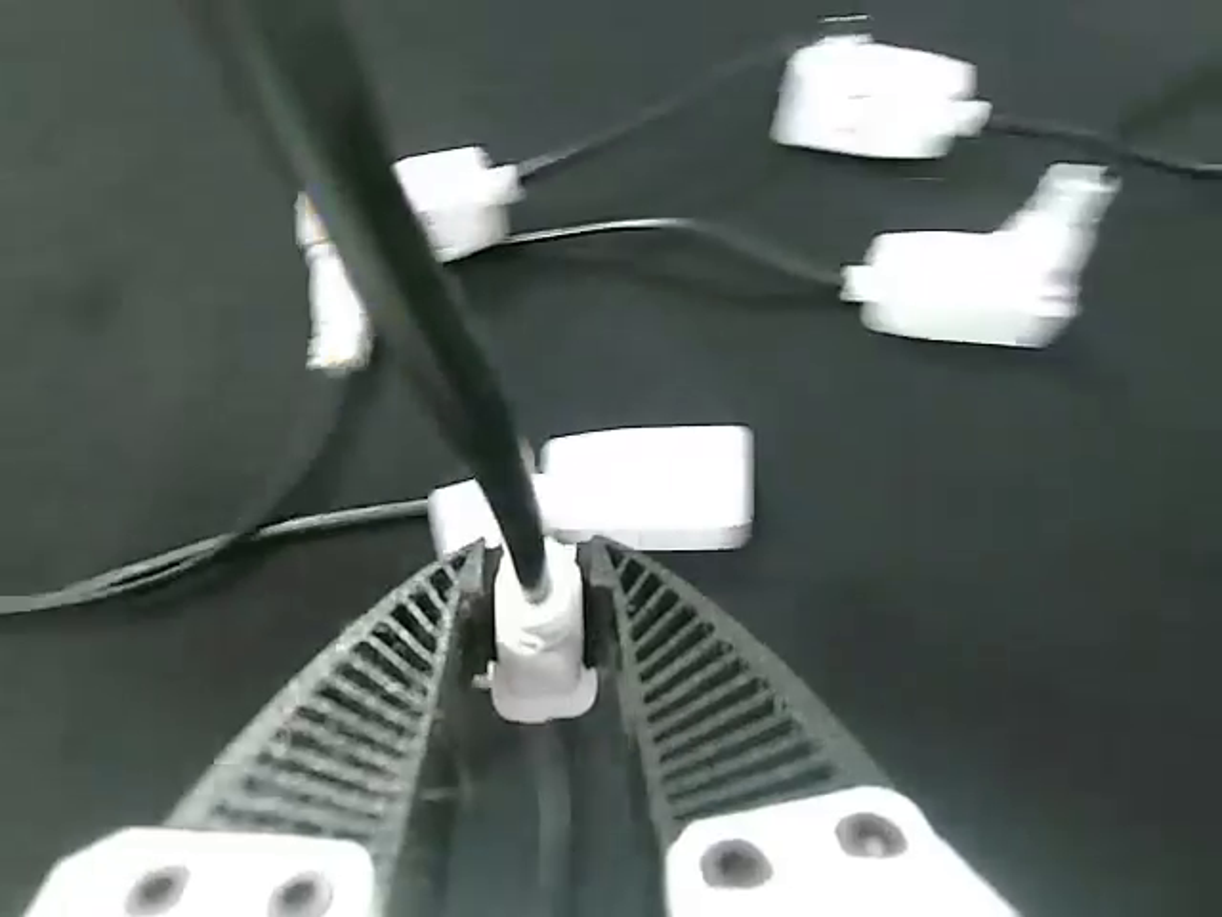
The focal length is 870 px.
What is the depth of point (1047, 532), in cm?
24.1
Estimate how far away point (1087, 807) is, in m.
0.210
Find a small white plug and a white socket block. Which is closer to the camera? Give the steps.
Small white plug: at (535, 648), depth ≈ 12.2 cm
White socket block: at (642, 490), depth ≈ 22.5 cm
Depths: 12.2 < 22.5
Closer to the camera: small white plug
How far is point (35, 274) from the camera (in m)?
0.280
